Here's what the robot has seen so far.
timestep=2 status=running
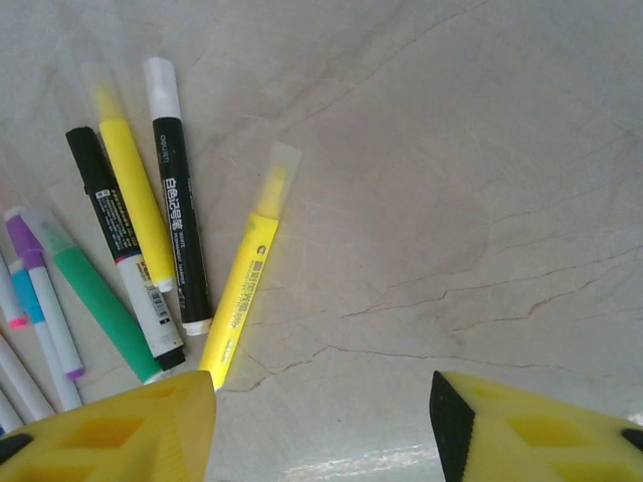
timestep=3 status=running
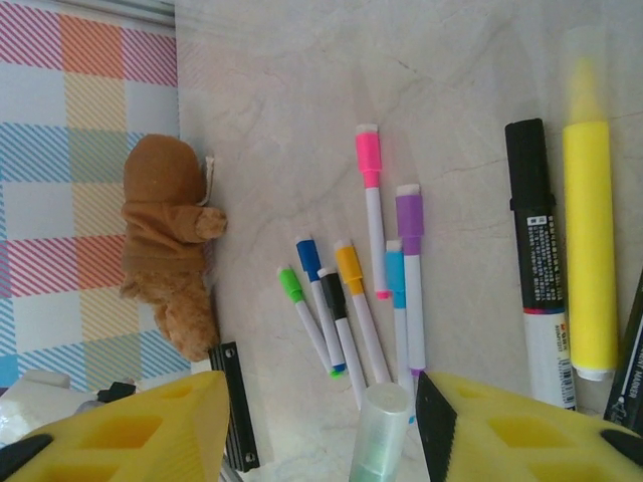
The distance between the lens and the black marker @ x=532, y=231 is 0.164 metres.
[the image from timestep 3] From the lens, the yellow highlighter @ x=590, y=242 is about 0.148 metres away.
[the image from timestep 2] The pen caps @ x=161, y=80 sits 0.203 metres from the camera.
